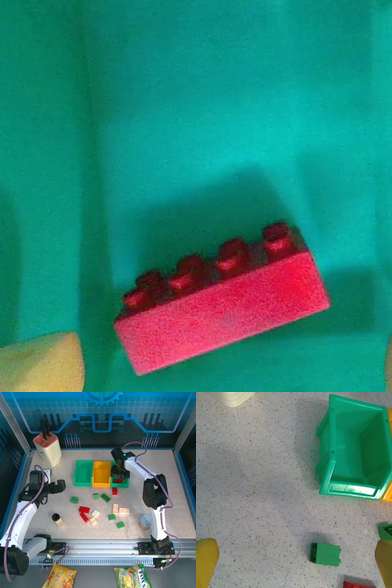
Of the red brick at [223, 310] and the spot at pixel [306, 241], the shallower in depth is the red brick at [223, 310].
Comparing how far the spot at pixel [277, 94] and the spot at pixel [33, 355] are from the camera, the farther is the spot at pixel [277, 94].
The estimated depth of the spot at pixel [149, 190] from the camera is 15.8 cm.
The segment joining the spot at pixel [306, 241] and the red brick at [223, 310] has a length of 4.4 cm.
The distance between the lens and the spot at pixel [291, 11] is 14.2 cm.
The spot at pixel [190, 288] lies at roughly 13.7 cm from the camera.
The distance of the spot at pixel [277, 94] from the spot at pixel [190, 288] is about 7.1 cm.
The segment joining the spot at pixel [291, 11] and the spot at pixel [33, 355] has a length of 12.5 cm.
